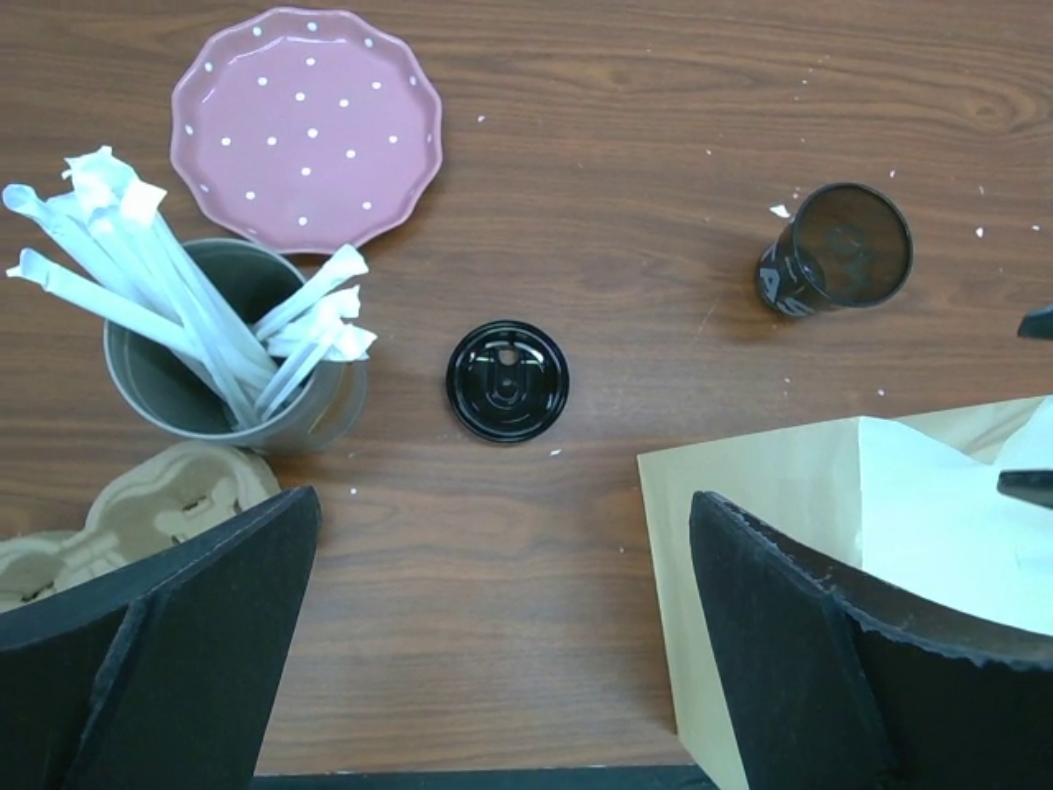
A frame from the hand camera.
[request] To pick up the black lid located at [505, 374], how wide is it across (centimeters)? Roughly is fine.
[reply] Roughly 9 cm.
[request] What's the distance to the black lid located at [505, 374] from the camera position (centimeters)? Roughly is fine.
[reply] 48 cm from the camera.
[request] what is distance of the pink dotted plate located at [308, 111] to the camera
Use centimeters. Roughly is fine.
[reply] That's 49 cm.
